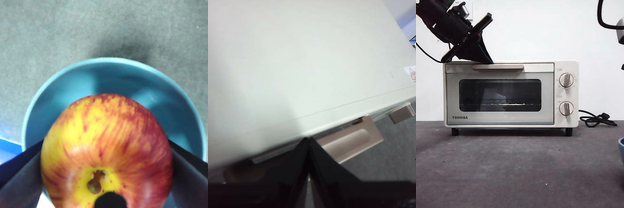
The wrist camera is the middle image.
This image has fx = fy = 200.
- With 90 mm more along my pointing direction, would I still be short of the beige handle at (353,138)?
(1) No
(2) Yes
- 1
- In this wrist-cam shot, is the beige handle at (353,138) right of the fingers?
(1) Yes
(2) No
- 1
